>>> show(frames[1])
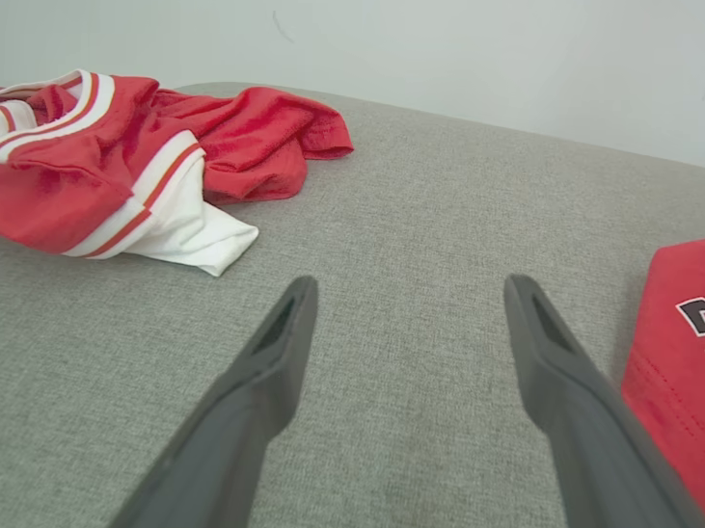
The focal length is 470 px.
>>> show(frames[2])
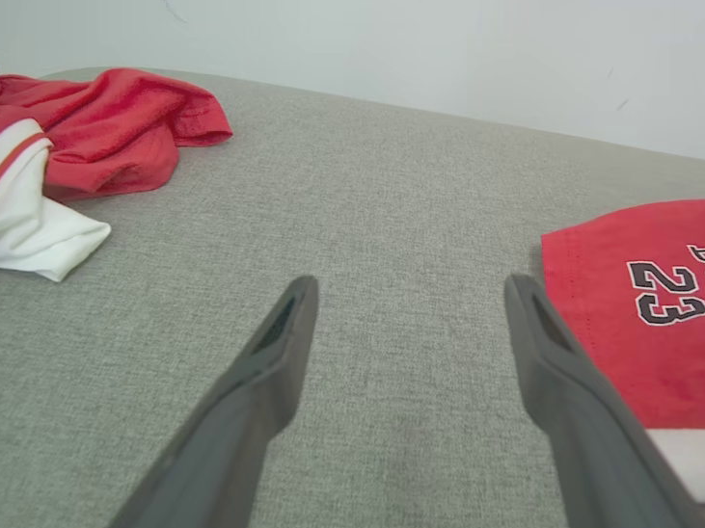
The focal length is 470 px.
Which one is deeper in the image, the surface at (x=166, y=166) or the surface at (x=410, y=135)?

the surface at (x=410, y=135)

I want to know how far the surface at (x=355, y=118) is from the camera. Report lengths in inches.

14.4 inches

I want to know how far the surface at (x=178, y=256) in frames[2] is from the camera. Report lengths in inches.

8.6 inches

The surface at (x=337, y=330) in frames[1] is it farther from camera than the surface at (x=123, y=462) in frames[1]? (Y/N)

Y

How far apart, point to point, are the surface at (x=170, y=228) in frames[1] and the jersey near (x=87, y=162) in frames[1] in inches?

1.7 inches

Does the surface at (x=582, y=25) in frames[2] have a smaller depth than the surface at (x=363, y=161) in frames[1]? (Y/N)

N

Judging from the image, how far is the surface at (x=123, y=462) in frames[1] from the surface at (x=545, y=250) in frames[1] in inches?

8.4 inches

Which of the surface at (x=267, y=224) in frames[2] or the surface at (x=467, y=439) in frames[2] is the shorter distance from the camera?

the surface at (x=467, y=439) in frames[2]

